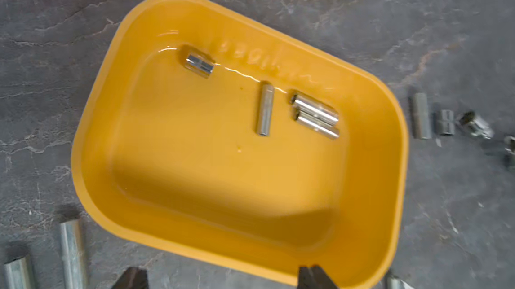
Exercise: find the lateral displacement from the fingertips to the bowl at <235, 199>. right 12 millimetres
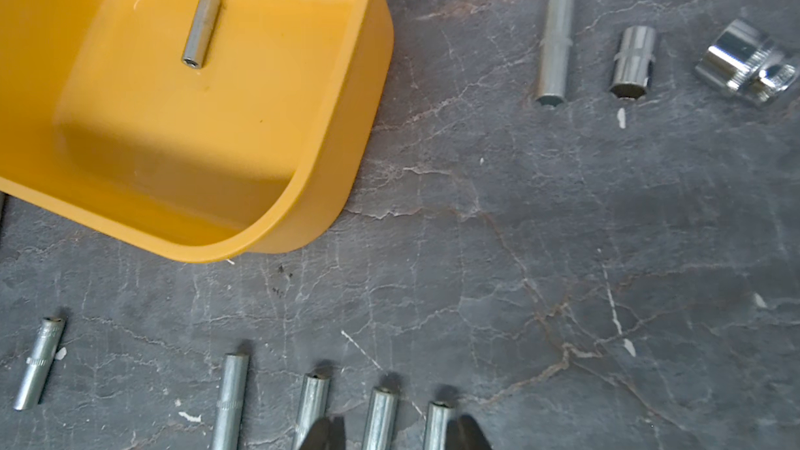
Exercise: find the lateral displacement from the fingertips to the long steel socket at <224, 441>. left 79 millimetres
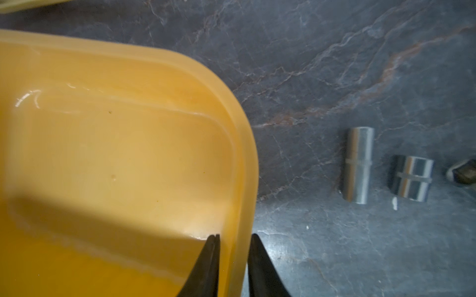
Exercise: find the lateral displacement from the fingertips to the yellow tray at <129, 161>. left 90 millimetres
